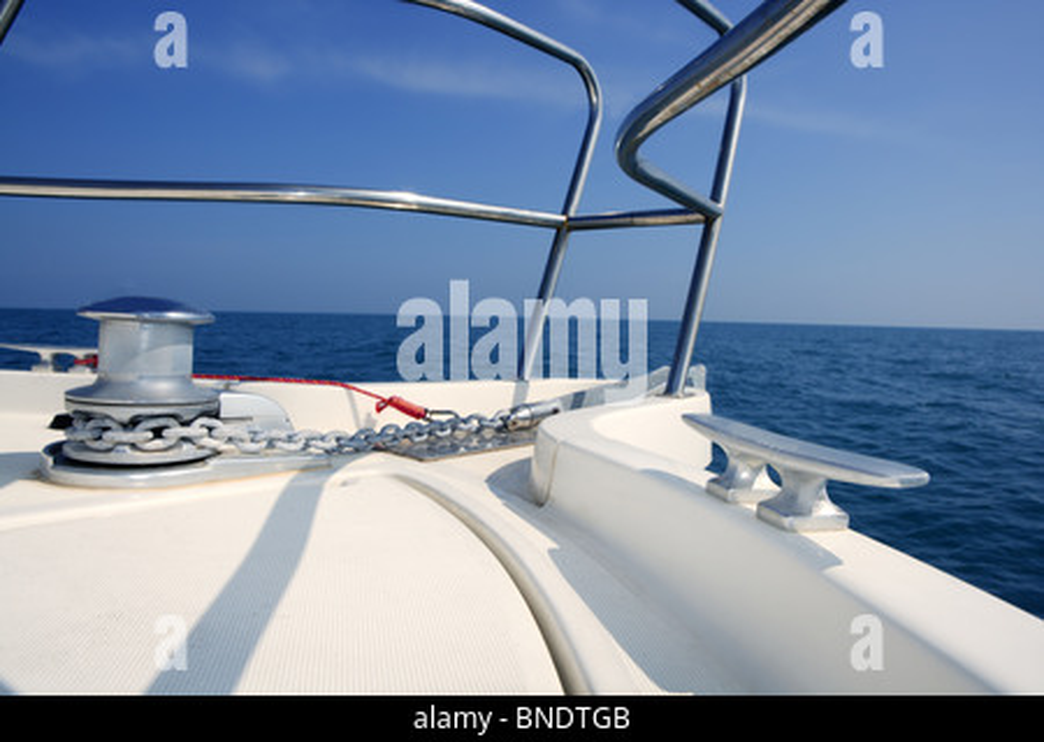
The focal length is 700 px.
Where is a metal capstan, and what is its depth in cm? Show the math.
Position in the image: (142, 376)
Opposite edges: (126, 462), (156, 300)
Size in pixels = sqrt((156 - 126)^2 + (462 - 300)^2) = 165 px
True size: about 21.8 cm
Depth = focal length * true size / size in pixels = 700 * 21.8 / 165 = 92.5 cm
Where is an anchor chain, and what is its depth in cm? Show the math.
Position in the image: (293, 441)
Opposite edges: (66, 437), (557, 409)
Size in pixels = sqrt((557 - 66)^2 + (437 - 409)^2) = 492 px
True size: about 69.0 cm
Depth = focal length * true size / size in pixels = 700 * 69.0 / 492 = 98.2 cm
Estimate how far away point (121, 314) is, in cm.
90.5
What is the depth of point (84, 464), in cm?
95.9
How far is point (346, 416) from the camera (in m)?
1.53
